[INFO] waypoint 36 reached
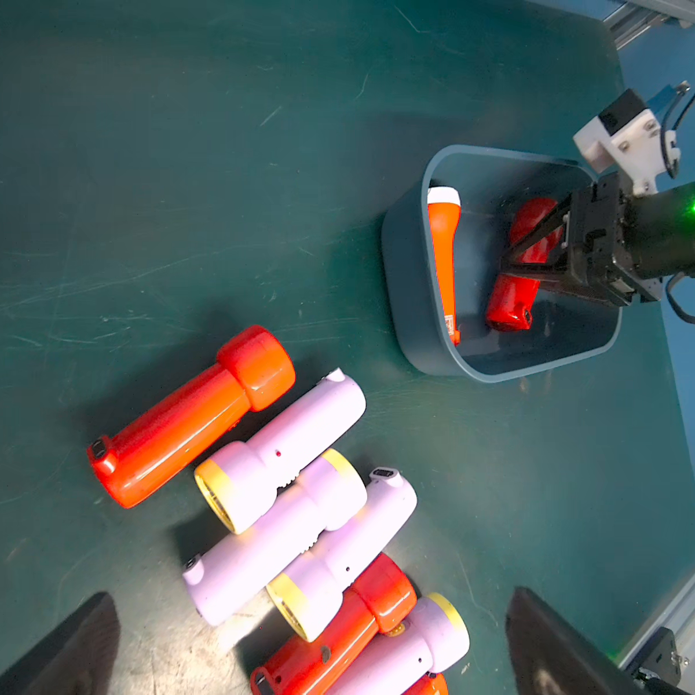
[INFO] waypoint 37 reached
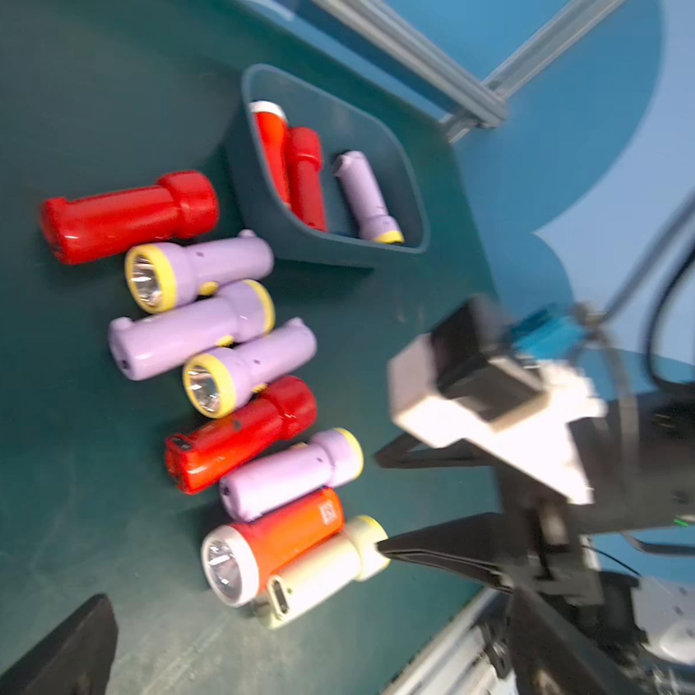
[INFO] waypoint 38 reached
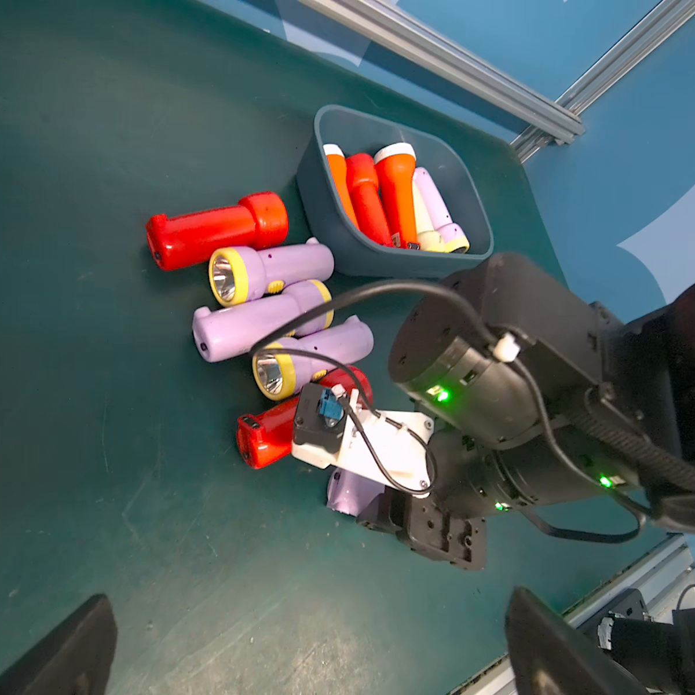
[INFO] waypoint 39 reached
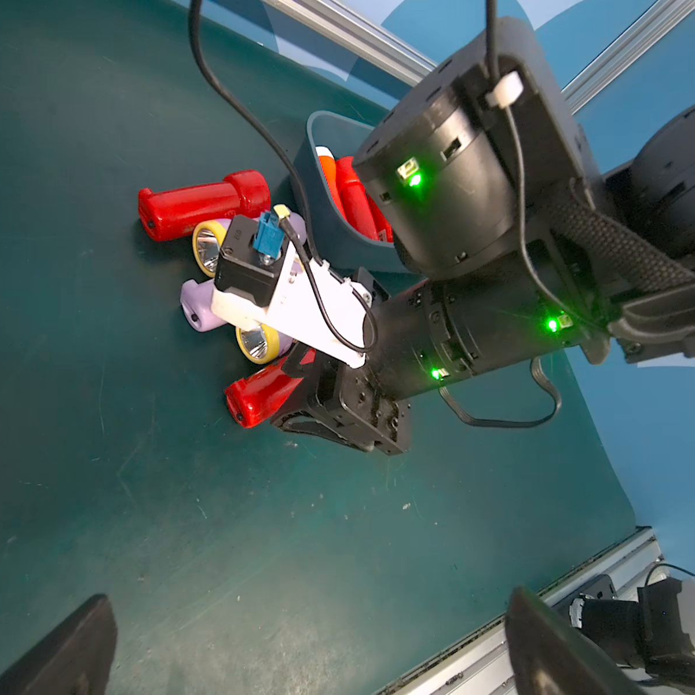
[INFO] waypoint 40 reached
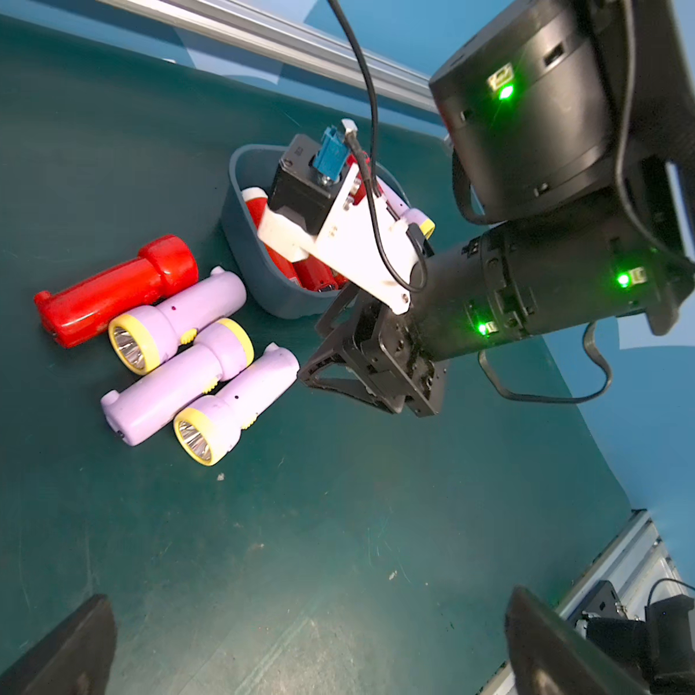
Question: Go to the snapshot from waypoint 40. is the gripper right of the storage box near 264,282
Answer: yep

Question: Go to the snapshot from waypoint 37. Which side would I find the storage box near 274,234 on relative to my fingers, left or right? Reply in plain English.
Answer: My answer: left.

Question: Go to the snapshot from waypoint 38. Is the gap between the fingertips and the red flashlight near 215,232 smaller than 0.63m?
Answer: yep

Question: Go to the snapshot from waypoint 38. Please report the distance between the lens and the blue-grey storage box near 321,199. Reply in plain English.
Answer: Around 0.389m.

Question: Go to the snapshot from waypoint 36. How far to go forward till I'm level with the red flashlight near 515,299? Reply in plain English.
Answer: About 0.284m, forward only.

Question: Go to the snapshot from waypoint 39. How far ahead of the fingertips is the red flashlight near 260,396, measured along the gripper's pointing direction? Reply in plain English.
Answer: Approximately 0.198m.

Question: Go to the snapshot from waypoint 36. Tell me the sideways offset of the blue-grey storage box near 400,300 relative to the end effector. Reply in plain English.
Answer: 0.071m to the right.

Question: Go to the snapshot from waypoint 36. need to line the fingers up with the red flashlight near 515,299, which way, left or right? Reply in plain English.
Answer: Easy: right.

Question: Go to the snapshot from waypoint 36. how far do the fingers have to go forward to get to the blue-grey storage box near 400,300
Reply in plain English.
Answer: About 0.235m.

